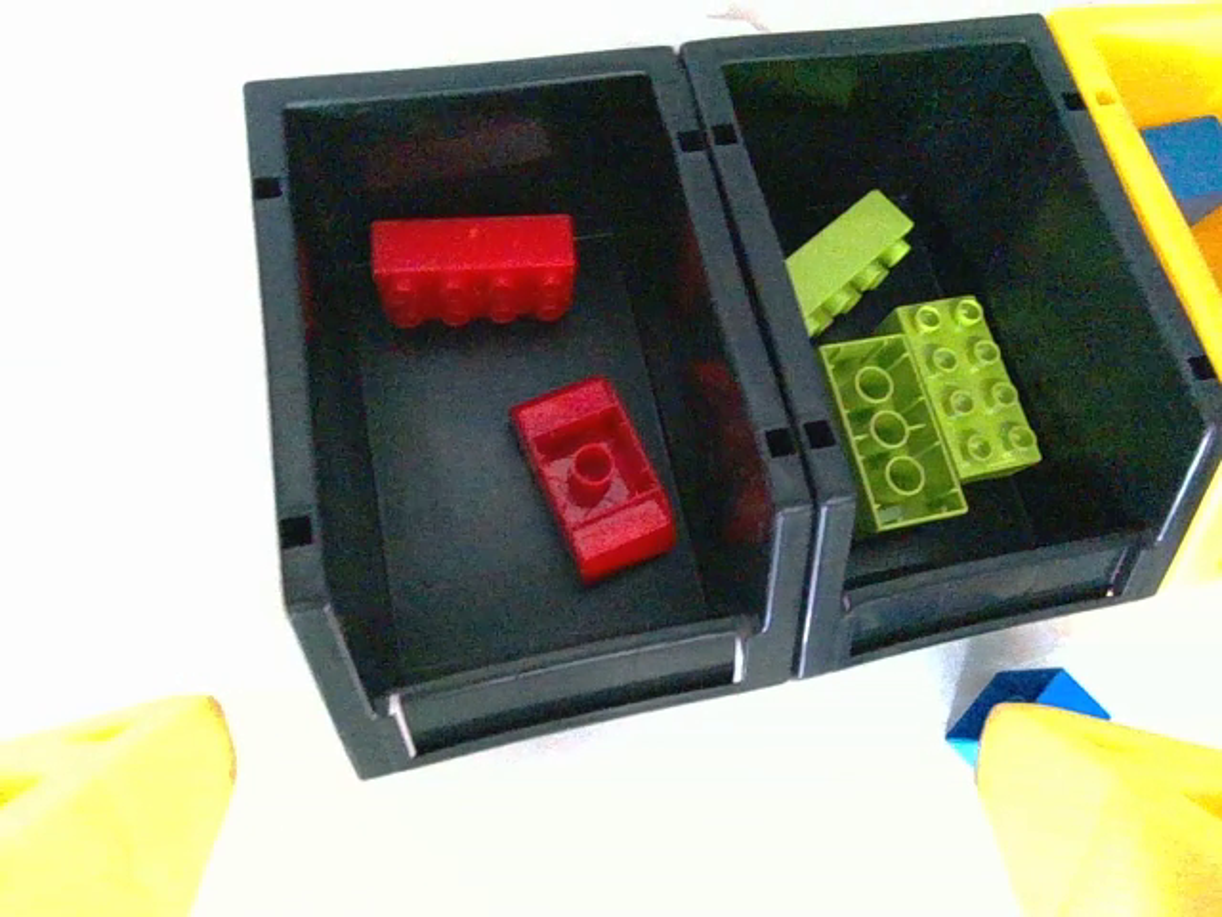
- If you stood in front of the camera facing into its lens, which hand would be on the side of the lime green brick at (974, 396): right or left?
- left
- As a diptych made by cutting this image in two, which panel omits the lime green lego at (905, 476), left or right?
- left
